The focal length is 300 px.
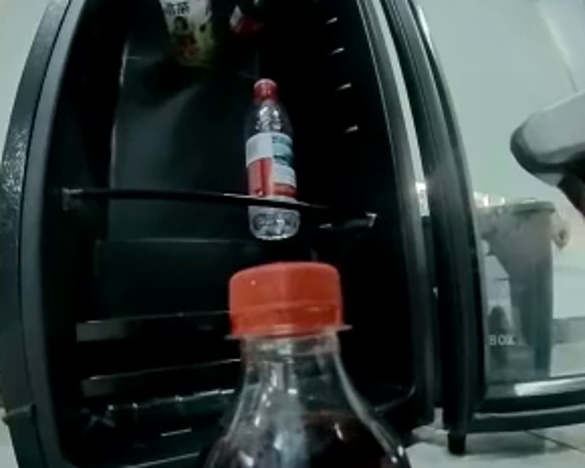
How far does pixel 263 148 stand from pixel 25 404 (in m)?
0.369

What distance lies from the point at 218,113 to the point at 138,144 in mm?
173

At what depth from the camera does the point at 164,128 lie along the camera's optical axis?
0.573 meters

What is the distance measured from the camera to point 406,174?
0.351 metres

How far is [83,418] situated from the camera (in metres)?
0.182

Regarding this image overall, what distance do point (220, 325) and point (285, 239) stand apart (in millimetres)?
212

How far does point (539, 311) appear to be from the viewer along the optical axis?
345 millimetres

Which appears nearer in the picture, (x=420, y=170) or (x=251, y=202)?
(x=251, y=202)

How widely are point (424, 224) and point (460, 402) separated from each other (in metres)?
0.198

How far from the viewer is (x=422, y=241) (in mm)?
332

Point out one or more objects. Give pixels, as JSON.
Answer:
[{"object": "can", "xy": [188, 13]}, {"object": "black fridge", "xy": [204, 184]}]

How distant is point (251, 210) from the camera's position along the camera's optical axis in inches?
16.00

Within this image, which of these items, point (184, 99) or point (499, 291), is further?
point (184, 99)

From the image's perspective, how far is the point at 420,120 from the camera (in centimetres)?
31.9

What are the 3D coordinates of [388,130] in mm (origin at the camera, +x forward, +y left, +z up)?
(365, -110, 127)

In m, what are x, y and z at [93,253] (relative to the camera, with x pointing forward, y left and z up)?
(0.325, 0.229, -0.009)

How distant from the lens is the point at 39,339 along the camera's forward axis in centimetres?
14.9

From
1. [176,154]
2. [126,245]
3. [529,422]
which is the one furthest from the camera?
[176,154]
